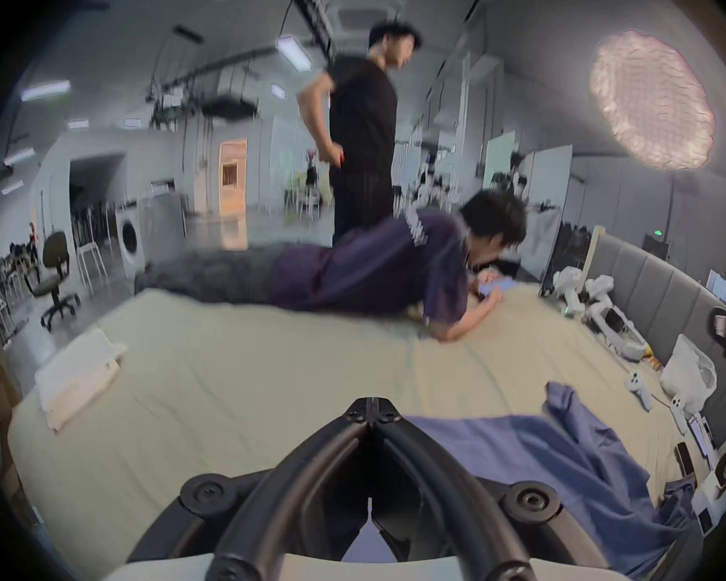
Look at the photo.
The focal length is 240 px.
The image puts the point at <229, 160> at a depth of 5.63 metres.
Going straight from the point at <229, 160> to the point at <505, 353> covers 7.85 metres.
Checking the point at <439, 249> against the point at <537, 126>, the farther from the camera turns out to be the point at <537, 126>.
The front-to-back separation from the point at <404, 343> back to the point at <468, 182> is 4.38 metres.
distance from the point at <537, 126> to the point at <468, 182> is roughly 3.64 metres
